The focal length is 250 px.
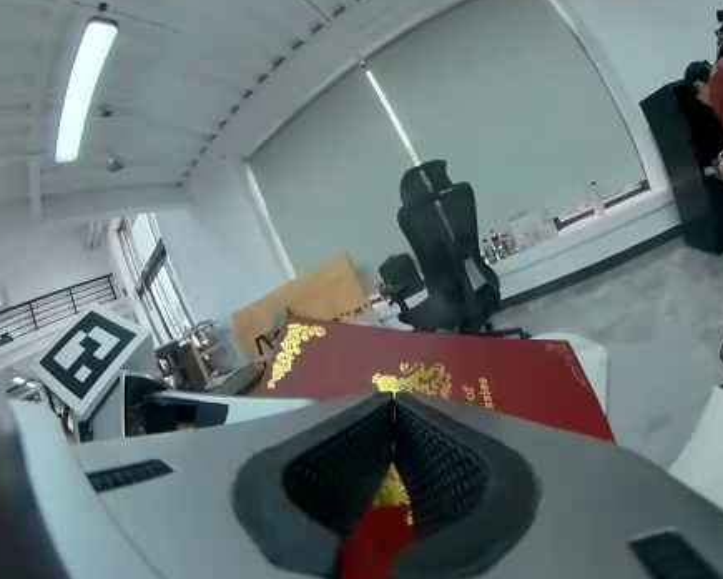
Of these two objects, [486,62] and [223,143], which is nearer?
[486,62]

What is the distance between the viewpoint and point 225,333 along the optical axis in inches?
134.58

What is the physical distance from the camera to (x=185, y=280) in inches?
150.26

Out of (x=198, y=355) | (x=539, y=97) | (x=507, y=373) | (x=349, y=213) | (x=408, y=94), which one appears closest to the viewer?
(x=507, y=373)

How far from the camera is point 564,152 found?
136.1cm

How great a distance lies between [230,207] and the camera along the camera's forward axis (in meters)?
2.862

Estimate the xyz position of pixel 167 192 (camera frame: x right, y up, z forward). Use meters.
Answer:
(-2.713, 1.265, 2.876)

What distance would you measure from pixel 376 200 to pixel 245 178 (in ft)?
5.541

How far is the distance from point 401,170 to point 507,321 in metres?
1.559

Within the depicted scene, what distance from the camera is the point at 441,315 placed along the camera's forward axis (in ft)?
3.861

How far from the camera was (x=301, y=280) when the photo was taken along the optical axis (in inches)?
102.08

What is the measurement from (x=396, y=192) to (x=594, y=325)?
184.1 cm

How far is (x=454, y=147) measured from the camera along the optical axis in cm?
176.5

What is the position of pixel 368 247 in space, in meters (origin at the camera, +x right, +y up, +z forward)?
(0.061, 0.416, 2.422)

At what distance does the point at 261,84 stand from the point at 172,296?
4.812 meters

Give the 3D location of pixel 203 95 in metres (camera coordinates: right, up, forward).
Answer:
(-1.575, 1.791, 1.806)

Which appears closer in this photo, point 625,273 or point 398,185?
point 625,273

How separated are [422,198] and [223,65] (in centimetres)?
220.7

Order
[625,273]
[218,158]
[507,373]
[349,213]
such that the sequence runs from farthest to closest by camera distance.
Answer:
[218,158] > [349,213] > [625,273] > [507,373]

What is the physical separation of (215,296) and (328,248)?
211.0cm

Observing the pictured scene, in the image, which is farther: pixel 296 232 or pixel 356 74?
pixel 296 232

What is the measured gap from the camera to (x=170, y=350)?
3.393 metres

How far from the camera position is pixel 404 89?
1.768 m
